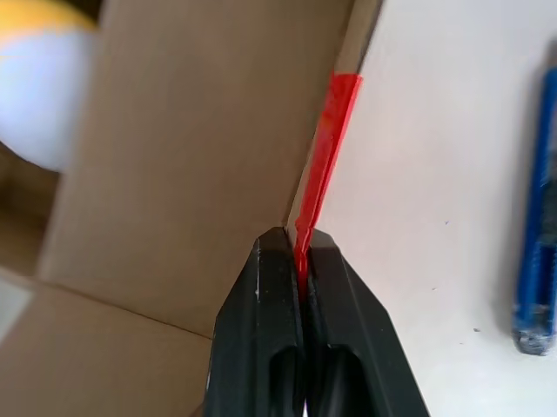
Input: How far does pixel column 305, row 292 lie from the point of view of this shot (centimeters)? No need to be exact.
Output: The range from the camera to pixel column 305, row 292 is 7cm.
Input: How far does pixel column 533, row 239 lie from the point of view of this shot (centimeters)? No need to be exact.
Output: The range from the camera to pixel column 533, row 239 is 13cm.
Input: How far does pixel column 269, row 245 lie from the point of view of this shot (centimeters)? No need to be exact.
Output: The range from the camera to pixel column 269, row 245 is 7cm.
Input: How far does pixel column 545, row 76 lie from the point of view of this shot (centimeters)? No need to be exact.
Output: The range from the camera to pixel column 545, row 76 is 14cm.
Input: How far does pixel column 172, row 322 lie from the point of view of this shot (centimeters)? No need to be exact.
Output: The range from the camera to pixel column 172, row 322 is 12cm.
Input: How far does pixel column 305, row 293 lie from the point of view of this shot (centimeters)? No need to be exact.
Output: The range from the camera to pixel column 305, row 293 is 7cm.
